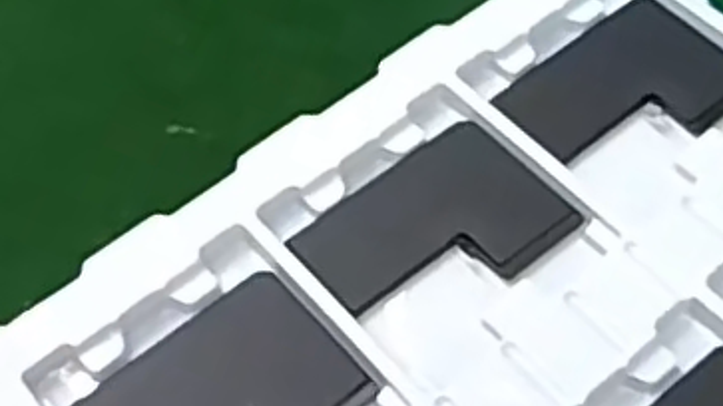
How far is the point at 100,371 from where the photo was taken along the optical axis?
0.40 metres

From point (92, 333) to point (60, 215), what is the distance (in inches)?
3.00

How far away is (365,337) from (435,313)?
26 millimetres

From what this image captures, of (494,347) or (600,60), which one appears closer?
(494,347)

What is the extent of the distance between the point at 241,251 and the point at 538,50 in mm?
150

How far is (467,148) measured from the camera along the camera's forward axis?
0.44m

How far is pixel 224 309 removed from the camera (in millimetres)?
405

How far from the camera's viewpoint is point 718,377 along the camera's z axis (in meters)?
0.38

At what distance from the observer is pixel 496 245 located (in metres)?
0.41

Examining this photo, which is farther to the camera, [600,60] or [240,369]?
[600,60]

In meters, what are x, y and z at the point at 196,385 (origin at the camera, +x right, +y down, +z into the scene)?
(-0.057, 0.063, 0.390)

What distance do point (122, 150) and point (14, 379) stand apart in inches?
4.53

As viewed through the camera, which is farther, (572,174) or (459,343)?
(572,174)

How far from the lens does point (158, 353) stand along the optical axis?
398 mm

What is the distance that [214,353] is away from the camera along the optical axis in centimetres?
39.7

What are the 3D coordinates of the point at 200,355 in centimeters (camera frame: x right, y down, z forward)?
(-5.7, 5.4, 39.7)

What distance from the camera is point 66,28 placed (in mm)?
507

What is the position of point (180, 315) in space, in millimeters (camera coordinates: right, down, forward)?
(-65, 41, 405)

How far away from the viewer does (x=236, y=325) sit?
0.40m

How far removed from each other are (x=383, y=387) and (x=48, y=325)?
122 millimetres

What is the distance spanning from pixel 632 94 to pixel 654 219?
64 mm
